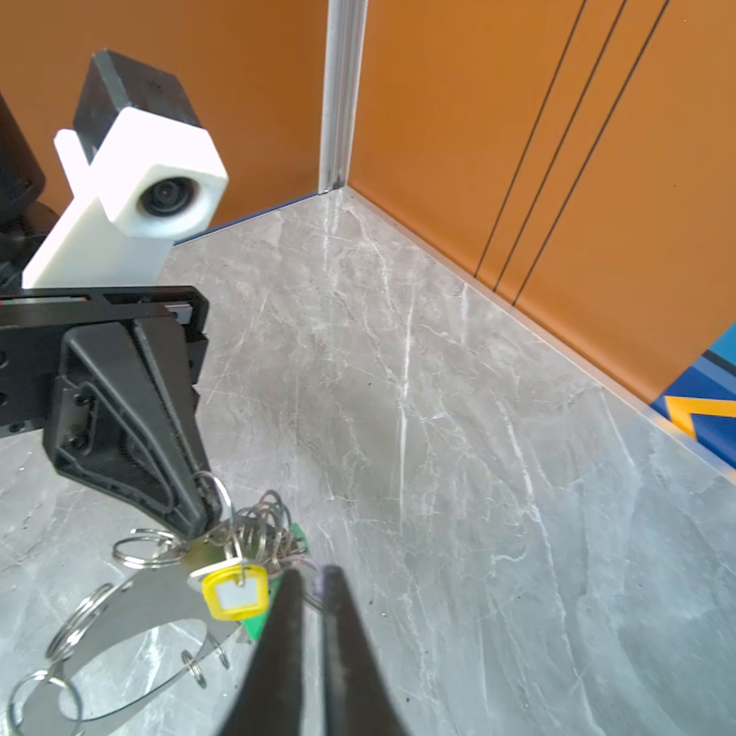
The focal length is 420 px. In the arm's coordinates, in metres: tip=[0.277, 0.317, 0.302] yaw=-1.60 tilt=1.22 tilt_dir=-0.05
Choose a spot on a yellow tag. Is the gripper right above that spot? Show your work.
Yellow tag: pixel (235, 592)
Where the gripper would land: (288, 717)
Offset right in the picture ≈ -0.021 m
Offset up in the picture ≈ 0.011 m
Picture right, in the arm's axes = (cos(yaw), sin(yaw)) = (cos(-1.60), sin(-1.60)) = (-0.029, -1.000)
Picture up, in the arm's axes = (-sin(yaw), cos(yaw)) = (1.000, -0.029)
Move = offset right * picture right + offset up * picture up = -0.021 * (-0.029, -1.000) + 0.011 * (1.000, -0.029) = (0.012, 0.021) m
Target = tip + move = (0.277, 0.317) + (0.012, 0.021) = (0.289, 0.338) m
Length of the move = sqrt(0.012^2 + 0.021^2) = 0.024 m
Lined up (within 0.02 m)? 0.024 >= 0.02, so no
